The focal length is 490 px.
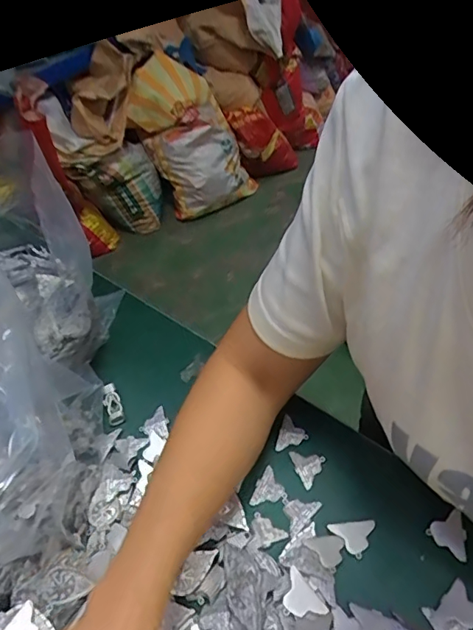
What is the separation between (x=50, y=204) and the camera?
508 millimetres

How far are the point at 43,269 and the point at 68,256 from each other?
32 mm

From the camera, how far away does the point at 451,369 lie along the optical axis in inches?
10.13

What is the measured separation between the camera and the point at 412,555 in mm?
372

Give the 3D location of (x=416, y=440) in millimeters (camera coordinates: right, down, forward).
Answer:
(105, 73, 287)

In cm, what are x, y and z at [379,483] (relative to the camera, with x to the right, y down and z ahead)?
(11.9, 14.0, 41.0)

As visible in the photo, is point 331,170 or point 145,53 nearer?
point 331,170

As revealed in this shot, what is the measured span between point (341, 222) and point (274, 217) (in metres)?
1.52

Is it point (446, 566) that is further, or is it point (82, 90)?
point (82, 90)

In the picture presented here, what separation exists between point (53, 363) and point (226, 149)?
5.245ft

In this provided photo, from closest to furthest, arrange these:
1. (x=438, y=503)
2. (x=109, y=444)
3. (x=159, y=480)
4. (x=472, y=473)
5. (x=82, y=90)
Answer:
(x=472, y=473)
(x=159, y=480)
(x=438, y=503)
(x=109, y=444)
(x=82, y=90)

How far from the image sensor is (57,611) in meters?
0.37

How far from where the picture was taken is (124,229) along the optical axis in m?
1.96

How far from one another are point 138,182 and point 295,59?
0.80m

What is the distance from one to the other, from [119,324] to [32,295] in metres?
0.14

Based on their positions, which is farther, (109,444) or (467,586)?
(109,444)

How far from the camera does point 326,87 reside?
223.9 centimetres

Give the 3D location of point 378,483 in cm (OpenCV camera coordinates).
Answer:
(11.8, 14.1, 41.0)

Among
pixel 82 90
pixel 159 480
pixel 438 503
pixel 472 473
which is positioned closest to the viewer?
pixel 472 473

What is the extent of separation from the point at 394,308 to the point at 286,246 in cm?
9.4

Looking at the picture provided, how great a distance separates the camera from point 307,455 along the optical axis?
17.13 inches

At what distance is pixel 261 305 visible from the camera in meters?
0.37

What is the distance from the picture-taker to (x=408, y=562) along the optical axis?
0.37 metres
